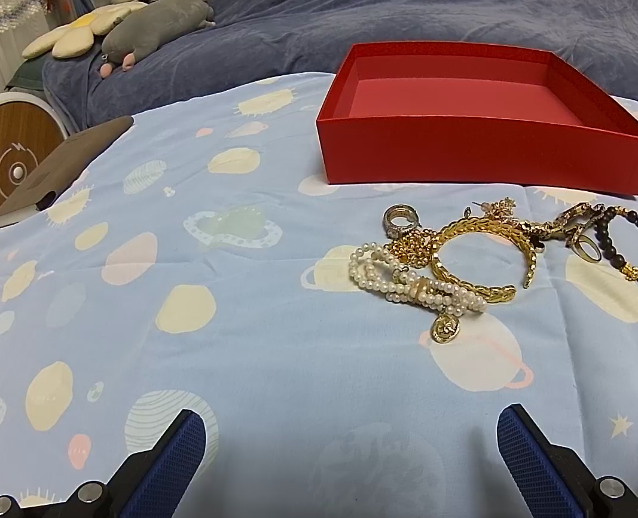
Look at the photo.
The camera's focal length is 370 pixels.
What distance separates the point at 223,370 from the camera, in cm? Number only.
16.0
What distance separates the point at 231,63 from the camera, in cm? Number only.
84.7
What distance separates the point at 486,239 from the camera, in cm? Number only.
19.4
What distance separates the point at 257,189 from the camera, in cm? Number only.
26.4
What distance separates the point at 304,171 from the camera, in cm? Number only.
27.3
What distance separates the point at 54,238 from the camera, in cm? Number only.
29.3
